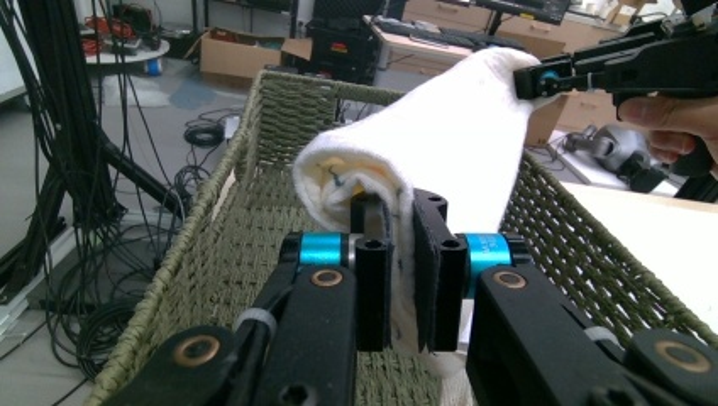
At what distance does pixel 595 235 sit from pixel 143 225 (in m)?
1.34

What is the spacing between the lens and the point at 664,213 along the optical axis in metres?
0.57

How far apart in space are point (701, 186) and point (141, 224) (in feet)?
6.44

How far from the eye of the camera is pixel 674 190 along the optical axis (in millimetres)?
2244

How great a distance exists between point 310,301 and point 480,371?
3.6cm

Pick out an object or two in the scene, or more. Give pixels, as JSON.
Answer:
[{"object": "cloth", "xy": [441, 144]}]

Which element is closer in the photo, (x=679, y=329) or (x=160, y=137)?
(x=679, y=329)

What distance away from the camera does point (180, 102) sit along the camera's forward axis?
2152mm

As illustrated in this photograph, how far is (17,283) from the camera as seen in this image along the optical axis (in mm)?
957

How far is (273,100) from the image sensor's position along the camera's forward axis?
0.41 meters

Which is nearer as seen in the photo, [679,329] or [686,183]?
[679,329]

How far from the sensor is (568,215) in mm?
271

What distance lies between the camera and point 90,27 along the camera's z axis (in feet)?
7.12

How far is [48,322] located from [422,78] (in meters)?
1.81

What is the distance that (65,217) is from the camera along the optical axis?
41.83 inches

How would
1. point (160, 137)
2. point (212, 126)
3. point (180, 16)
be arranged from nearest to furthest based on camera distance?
point (160, 137)
point (212, 126)
point (180, 16)

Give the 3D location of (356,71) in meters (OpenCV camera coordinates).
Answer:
(-0.021, -0.993, 2.772)

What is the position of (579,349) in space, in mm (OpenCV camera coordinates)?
(32, 21, 53)
